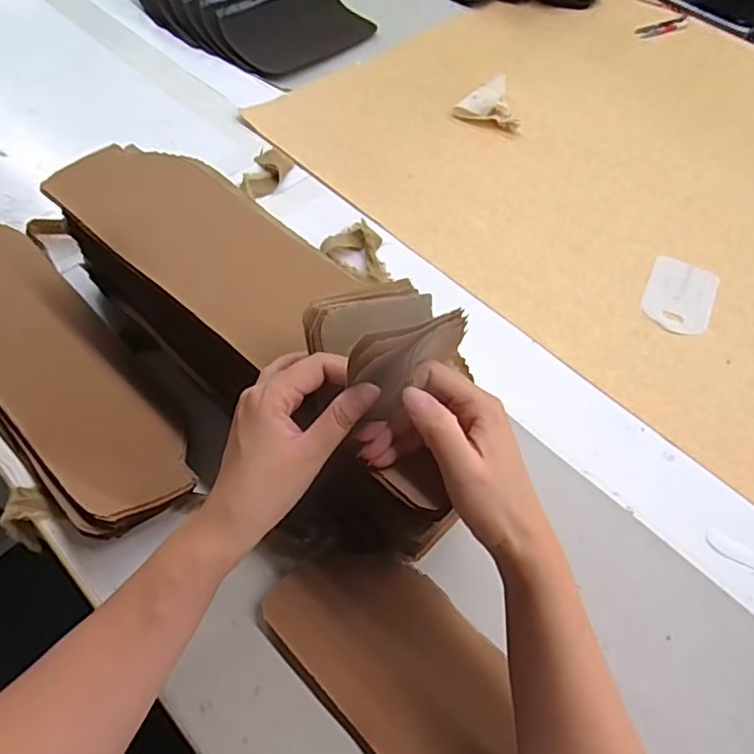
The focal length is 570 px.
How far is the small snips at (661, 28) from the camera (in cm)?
97.0
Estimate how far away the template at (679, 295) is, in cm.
64.8
